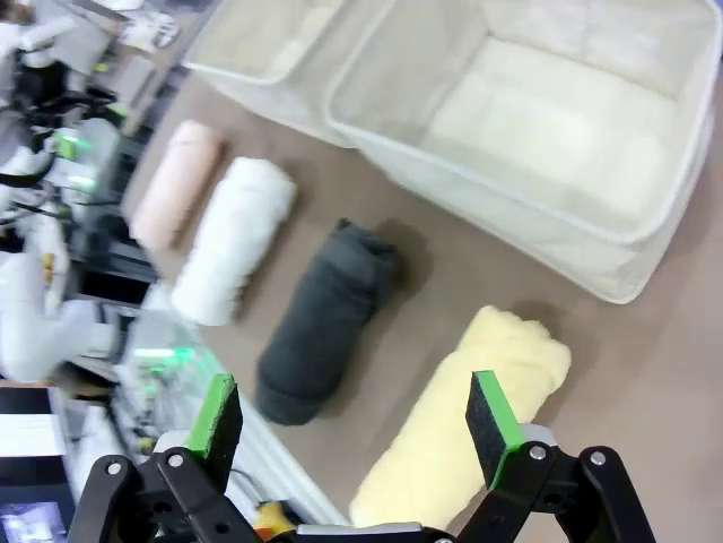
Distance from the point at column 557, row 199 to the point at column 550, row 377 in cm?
15.7
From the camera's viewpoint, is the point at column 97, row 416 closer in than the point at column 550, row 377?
no
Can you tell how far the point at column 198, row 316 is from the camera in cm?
47.6
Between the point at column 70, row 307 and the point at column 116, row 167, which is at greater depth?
point at column 116, row 167
